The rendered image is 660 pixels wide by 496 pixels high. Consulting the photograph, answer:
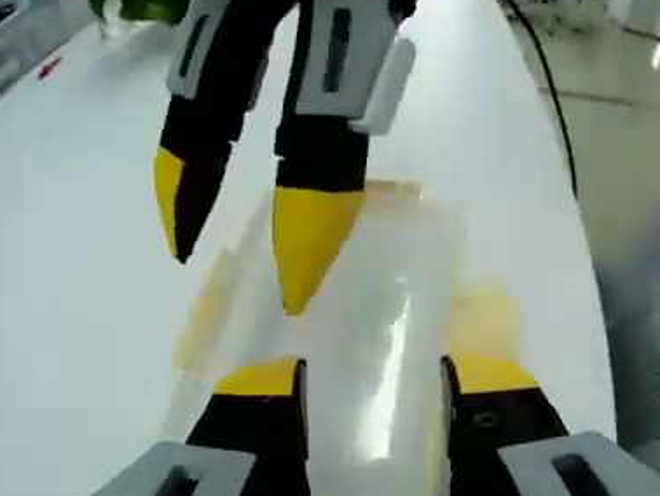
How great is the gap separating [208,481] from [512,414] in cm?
6.6

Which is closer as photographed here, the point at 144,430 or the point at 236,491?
the point at 236,491

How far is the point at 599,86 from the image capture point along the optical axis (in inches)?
66.48

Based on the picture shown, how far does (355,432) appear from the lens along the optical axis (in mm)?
188

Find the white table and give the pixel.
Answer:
(18, 290)

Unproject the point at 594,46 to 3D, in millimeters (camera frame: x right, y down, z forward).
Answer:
(2033, -1496, 2002)

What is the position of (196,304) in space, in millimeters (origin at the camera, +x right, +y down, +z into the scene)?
(-94, 42, 248)

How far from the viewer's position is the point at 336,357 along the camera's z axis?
8.49 inches

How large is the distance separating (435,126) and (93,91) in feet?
1.823

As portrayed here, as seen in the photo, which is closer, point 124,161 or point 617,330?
point 617,330

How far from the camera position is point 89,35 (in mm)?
760

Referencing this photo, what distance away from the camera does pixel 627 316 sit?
196 millimetres

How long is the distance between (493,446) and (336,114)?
96 millimetres

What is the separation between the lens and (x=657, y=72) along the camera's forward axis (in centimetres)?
174.1

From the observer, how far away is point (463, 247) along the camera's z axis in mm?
247

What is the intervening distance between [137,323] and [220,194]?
0.131 m

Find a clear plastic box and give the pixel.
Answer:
(365, 360)

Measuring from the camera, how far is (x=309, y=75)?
104 mm

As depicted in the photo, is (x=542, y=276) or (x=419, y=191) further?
(x=419, y=191)
